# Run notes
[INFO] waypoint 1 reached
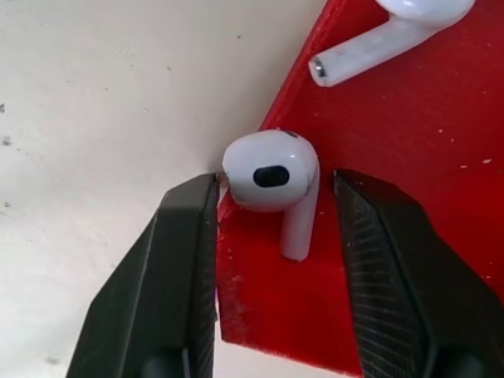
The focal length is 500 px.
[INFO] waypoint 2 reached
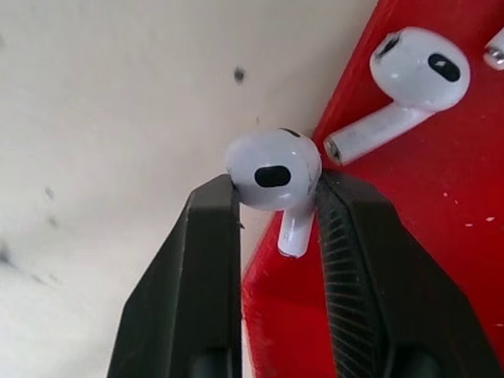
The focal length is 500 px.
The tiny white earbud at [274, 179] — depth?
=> That's 97 mm.
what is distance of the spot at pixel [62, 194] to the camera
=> It's 128 mm away.
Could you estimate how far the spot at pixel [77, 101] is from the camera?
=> 117 mm from the camera.
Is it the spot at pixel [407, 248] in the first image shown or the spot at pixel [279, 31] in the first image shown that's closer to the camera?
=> The spot at pixel [407, 248] in the first image shown, by the look of it.
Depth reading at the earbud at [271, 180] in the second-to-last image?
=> About 89 mm.
